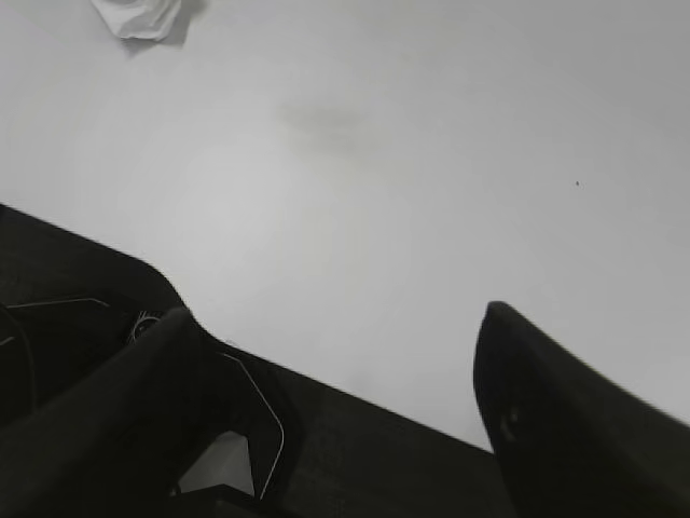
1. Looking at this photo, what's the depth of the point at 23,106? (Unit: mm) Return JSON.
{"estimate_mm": 313}
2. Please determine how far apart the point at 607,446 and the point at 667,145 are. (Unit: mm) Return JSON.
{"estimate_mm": 297}
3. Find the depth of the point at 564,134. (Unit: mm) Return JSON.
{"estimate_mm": 311}
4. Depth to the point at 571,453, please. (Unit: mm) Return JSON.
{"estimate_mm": 79}
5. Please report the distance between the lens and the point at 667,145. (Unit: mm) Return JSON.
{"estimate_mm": 311}
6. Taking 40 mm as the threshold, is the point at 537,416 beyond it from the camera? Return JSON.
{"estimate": true}
